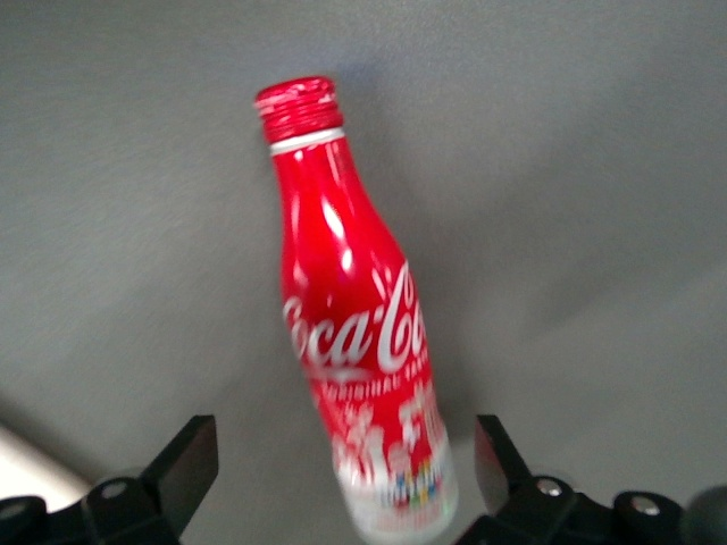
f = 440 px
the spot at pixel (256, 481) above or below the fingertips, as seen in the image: Below.
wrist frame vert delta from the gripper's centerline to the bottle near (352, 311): 0.041m up.
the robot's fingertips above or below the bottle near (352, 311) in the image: Below.
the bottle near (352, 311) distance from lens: 0.145m.
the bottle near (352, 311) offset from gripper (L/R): 0.004m to the right.
